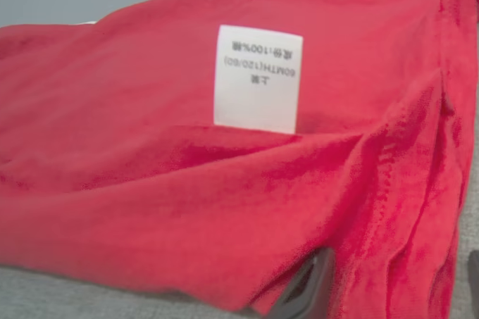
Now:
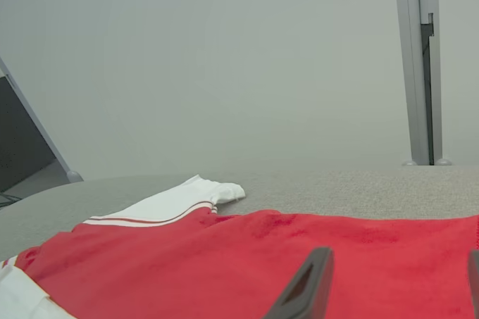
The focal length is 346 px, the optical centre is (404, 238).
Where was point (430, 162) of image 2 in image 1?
hidden
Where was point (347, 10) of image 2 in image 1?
out of view
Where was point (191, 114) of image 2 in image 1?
out of view
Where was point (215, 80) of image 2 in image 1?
out of view
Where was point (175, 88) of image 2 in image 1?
out of view
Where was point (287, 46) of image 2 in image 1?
out of view
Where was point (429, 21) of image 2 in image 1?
out of view
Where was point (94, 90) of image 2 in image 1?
out of view
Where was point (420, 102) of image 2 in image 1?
out of view
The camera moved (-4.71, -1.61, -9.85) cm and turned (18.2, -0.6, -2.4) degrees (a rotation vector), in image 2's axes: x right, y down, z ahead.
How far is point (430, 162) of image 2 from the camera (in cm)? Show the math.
Same point in image 1: hidden, so can't triangulate
Depth ≈ 72.9 cm
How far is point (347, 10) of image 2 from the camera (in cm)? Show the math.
Same point in image 1: out of view, so can't triangulate
Depth ≈ 58.1 cm
